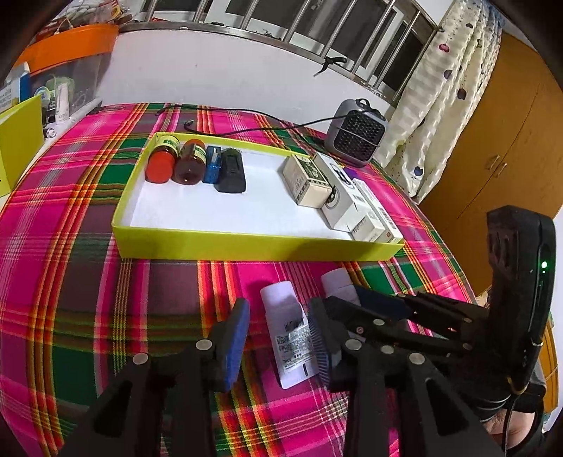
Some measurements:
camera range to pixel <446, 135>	24 in.
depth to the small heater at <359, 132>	15 in.
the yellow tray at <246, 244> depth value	6 in.
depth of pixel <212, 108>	15 in.
